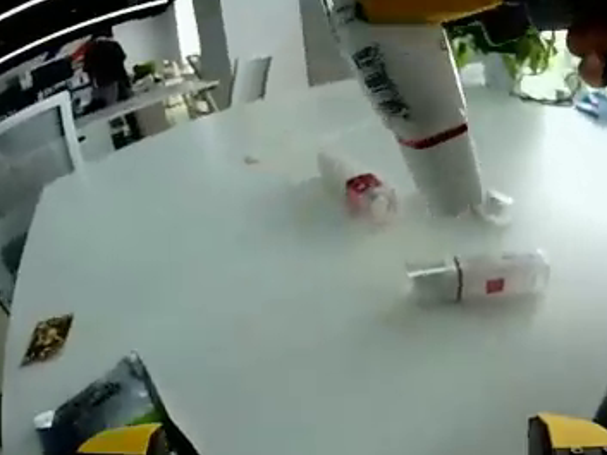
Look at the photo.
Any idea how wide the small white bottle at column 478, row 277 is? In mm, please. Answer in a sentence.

From the image, the width of the small white bottle at column 478, row 277 is estimated at 34mm.

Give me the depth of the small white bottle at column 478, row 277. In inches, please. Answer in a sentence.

The range from the camera to the small white bottle at column 478, row 277 is 10.6in.

